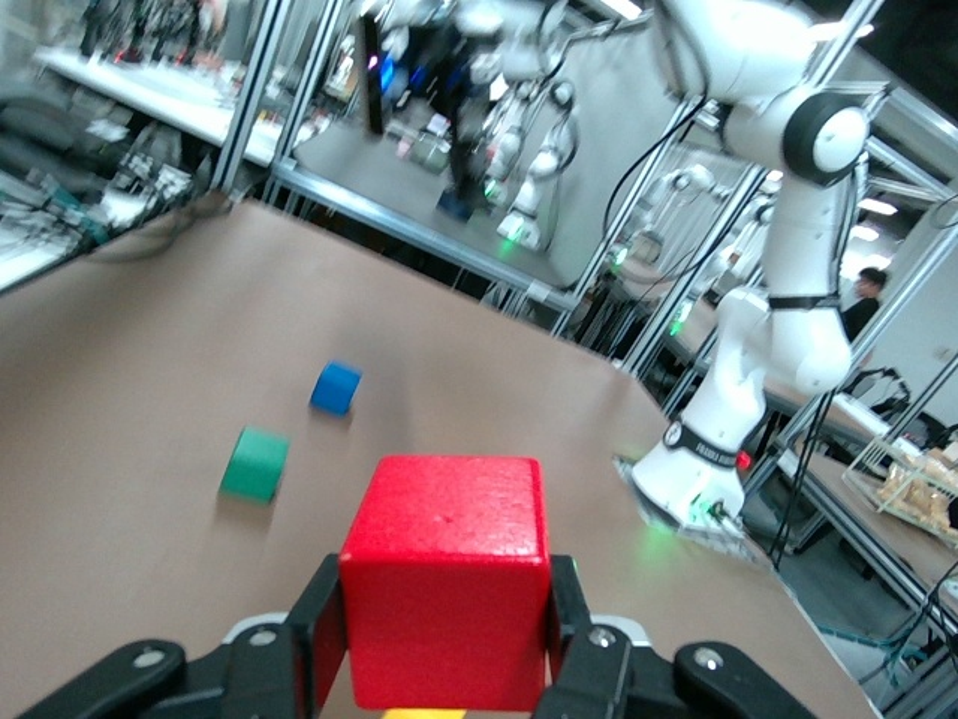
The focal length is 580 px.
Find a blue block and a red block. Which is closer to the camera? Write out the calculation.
Blue block: pixel (337, 382), depth ~ 78.1 cm
Red block: pixel (443, 560), depth ~ 13.1 cm
Depths: 13.1 < 78.1
Closer: red block
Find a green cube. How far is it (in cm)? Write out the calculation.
Position in the image: (255, 471)
Endpoints: (245, 497), (266, 433)
Size in the image = sqrt((266 - 245)**2 + (497 - 433)**2) = 67 px
True size ~ 6.7 cm
Distance from the camera = focal length * true size / size in the image = 580 * 6.7 / 67 = 58.0 cm
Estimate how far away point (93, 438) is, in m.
0.565
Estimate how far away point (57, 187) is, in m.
0.934
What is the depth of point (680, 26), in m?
0.631
